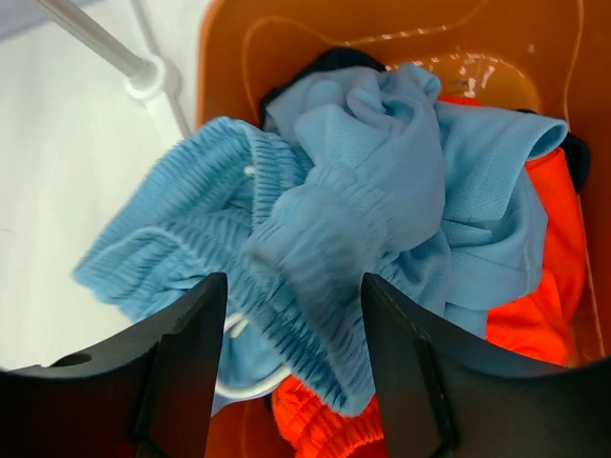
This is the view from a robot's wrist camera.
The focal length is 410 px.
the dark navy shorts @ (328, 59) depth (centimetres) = 35.3
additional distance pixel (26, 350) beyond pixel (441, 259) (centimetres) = 26.6
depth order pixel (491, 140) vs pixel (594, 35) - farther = pixel (594, 35)
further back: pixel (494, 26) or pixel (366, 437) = pixel (494, 26)
